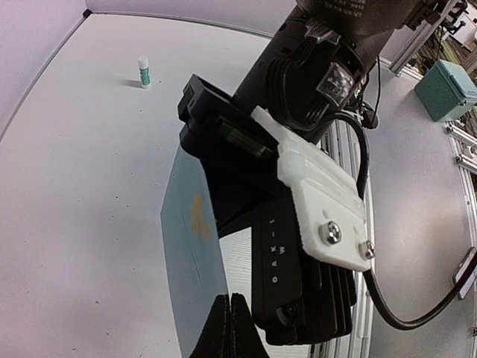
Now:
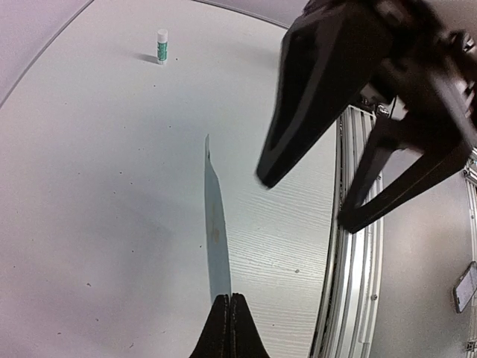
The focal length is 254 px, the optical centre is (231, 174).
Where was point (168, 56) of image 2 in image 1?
[151, 79]
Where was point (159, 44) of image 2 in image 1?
[141, 70]
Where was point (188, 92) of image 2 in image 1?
[173, 114]
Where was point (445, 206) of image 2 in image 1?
[438, 196]
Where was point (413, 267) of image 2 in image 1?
[408, 260]
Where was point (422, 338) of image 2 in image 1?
[424, 328]
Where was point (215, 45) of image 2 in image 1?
[195, 63]
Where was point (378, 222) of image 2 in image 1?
[368, 221]
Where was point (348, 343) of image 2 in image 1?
[346, 339]
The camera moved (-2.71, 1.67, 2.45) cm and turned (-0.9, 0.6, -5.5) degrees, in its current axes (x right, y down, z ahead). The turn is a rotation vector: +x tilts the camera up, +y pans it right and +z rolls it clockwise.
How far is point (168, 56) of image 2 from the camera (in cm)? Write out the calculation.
Match in image 1: (151, 79)
Lens distortion: too large to triangulate
Depth ≈ 49.5 cm
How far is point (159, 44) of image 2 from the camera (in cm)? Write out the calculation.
Match in image 1: (141, 70)
Lens distortion: too large to triangulate
Depth ≈ 43.2 cm
